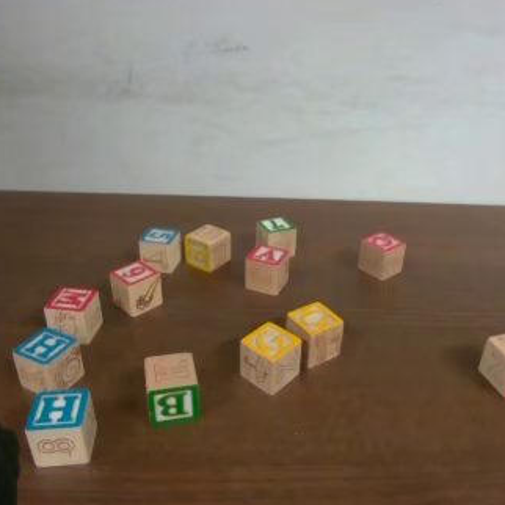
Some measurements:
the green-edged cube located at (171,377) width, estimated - 2.9 cm
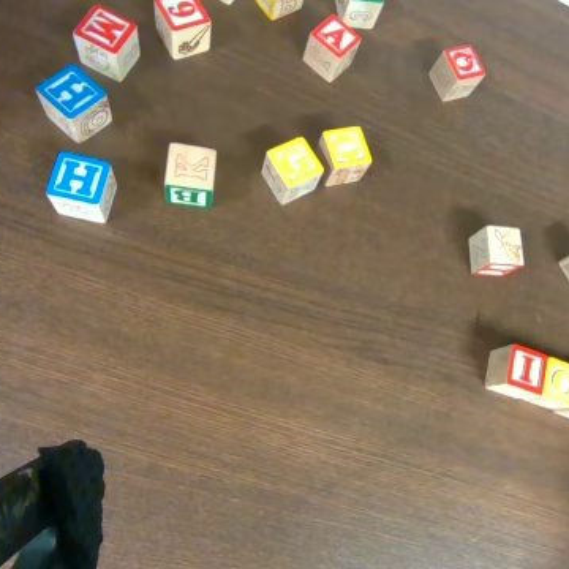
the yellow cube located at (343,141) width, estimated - 3.2 cm
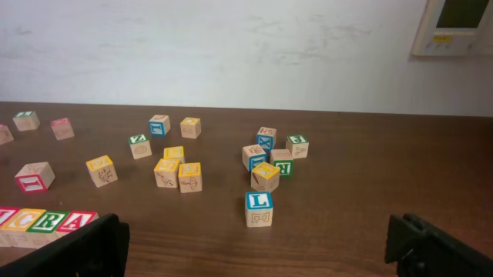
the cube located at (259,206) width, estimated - 3.2 cm
